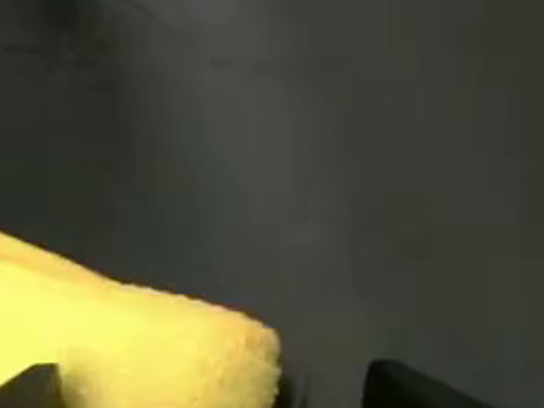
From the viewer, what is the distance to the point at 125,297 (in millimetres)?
115

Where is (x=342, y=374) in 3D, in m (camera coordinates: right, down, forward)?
(0.011, 0.026, 0.110)

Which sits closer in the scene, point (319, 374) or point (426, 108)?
point (319, 374)

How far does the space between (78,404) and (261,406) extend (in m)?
0.03

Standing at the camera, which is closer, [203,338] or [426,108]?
[203,338]

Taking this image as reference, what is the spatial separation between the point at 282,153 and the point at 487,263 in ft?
0.13

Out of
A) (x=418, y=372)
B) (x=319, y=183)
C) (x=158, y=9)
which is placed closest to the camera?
(x=418, y=372)

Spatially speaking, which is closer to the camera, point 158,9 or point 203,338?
point 203,338

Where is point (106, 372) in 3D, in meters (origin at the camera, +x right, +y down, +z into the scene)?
(-0.026, 0.027, 0.107)

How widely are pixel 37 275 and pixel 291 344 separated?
46 mm

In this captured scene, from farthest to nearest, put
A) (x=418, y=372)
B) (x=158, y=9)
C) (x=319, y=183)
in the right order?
(x=158, y=9) → (x=319, y=183) → (x=418, y=372)

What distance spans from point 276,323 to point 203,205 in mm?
26

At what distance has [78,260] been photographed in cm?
12.5

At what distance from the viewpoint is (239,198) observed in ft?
0.41

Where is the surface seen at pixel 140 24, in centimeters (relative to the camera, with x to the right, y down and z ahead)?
(-2.8, -3.8, 14.9)

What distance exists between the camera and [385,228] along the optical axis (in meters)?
0.12

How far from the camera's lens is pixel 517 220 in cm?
11.8

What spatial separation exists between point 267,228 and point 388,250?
0.066ft

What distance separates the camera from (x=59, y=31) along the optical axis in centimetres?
15.2

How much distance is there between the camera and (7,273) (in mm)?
120

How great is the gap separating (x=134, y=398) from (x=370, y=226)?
4.8cm

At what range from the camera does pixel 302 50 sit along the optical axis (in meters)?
0.14

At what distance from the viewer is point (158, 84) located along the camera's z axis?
14.1 cm
